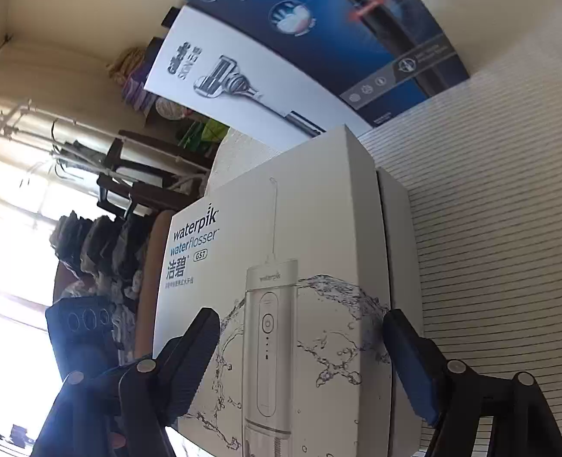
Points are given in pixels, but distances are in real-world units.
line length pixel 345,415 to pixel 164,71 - 0.264 meters
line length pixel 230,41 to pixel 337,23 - 0.080 meters
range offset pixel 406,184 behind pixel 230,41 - 0.035 meters
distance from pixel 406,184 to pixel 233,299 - 0.161 meters
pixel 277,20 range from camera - 0.150 meters
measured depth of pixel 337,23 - 0.148 meters
